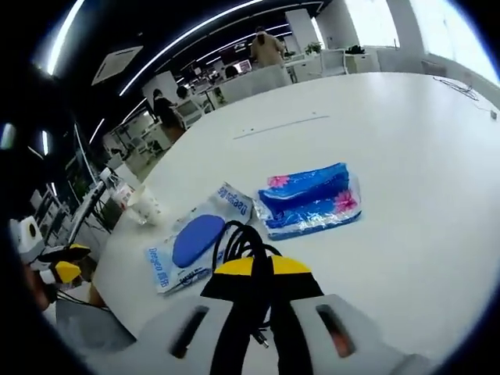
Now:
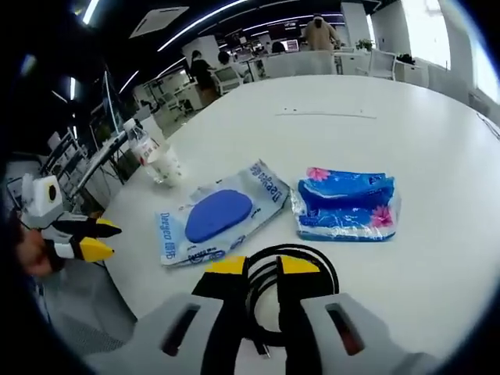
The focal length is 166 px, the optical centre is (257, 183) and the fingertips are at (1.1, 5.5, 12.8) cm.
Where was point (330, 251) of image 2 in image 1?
[299, 245]
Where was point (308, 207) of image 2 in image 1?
[274, 211]
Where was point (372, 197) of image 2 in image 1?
[329, 186]
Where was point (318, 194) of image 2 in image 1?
[277, 197]
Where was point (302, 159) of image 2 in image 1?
[263, 172]
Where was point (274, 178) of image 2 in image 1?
[239, 194]
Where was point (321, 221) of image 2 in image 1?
[288, 220]
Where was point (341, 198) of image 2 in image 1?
[300, 196]
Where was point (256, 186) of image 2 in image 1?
[225, 206]
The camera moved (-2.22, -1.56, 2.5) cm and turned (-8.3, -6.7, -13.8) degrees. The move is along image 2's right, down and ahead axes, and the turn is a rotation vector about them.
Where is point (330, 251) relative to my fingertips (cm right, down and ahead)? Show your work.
Match in image 1: (299, 245)
Lens distortion: too large to triangulate
Depth ≈ 16.2 cm
Right of the camera ≈ 8.2 cm
Down from the camera ≈ 7.7 cm
From the fingertips = (right, down, depth) − fingertips = (8.2, 7.7, 16.2) − (1.1, 5.5, 12.8) = (7.1, 2.2, 3.4) cm
Between the fingers? no
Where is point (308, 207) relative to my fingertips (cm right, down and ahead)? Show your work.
Match in image 1: (274, 211)
Lens distortion: too large to triangulate
Depth ≈ 19.3 cm
Right of the camera ≈ 6.3 cm
Down from the camera ≈ 2.9 cm
From the fingertips = (right, down, depth) − fingertips = (6.3, 2.9, 19.3) − (1.1, 5.5, 12.8) = (5.2, -2.6, 6.5) cm
Between the fingers? no
